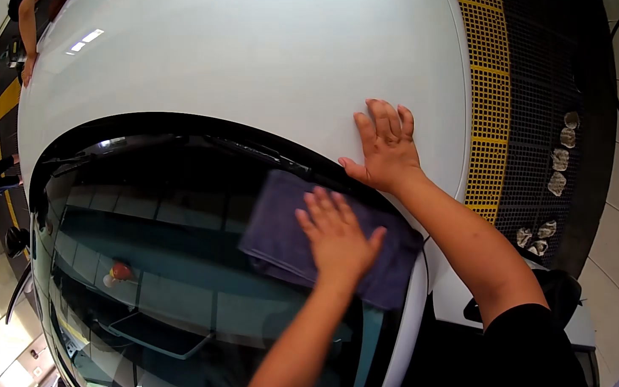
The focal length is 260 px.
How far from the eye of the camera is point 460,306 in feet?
1.57

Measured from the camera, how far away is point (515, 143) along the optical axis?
45.23 inches

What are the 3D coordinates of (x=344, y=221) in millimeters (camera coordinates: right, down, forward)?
(60, 47, 443)

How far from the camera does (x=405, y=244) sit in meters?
0.45

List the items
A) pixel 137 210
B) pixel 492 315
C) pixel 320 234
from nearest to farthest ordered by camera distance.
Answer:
pixel 492 315, pixel 320 234, pixel 137 210

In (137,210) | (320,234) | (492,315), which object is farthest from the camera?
(137,210)

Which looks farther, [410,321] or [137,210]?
[137,210]

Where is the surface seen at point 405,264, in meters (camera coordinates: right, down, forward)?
(0.179, 0.132, 0.452)

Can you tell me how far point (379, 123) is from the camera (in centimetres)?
36.9

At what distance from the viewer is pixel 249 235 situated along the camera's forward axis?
0.43 meters

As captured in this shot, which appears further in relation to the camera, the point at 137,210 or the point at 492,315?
the point at 137,210

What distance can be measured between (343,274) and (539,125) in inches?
60.73

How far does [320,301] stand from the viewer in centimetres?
37.2

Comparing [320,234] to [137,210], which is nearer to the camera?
[320,234]

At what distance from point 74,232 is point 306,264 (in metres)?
1.15

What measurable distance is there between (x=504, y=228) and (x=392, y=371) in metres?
1.41

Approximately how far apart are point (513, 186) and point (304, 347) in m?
1.56

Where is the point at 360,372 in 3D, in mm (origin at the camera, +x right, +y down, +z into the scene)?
(109, 371, 444)

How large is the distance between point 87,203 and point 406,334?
1.39m

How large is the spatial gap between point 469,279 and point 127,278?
2.598 ft

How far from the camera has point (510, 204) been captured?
127.4 cm

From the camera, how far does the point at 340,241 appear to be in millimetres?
427

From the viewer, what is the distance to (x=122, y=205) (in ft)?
3.40
